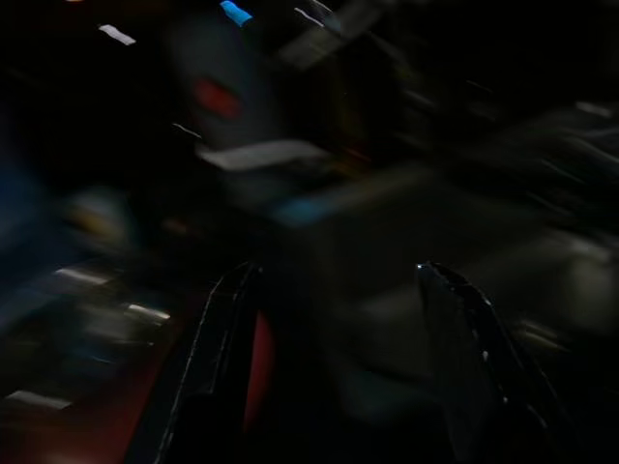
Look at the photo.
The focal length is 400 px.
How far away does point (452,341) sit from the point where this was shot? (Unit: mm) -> Depth: 84 millimeters.
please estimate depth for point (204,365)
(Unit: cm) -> 6.8 centimeters, roughly.
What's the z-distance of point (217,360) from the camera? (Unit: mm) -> That's 69 millimeters.
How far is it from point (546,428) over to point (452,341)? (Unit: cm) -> That's roughly 2.6 centimeters.
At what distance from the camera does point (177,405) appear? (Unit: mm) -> Somewhere near 63 millimeters.
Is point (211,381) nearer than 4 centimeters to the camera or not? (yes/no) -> No
